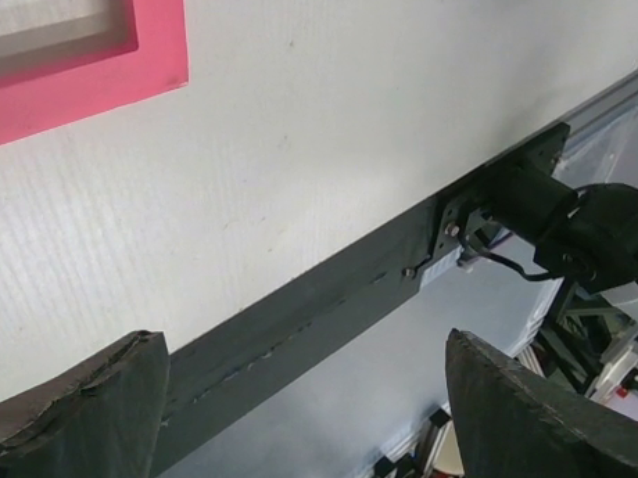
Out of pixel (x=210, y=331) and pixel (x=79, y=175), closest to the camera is pixel (x=79, y=175).
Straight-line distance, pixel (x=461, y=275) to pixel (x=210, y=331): 35 centimeters.
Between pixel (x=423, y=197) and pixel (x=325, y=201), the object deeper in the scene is pixel (x=423, y=197).
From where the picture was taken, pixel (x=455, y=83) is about 43 centimeters away.
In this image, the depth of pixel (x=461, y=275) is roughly 66 centimeters.
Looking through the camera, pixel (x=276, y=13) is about 29 centimeters away.
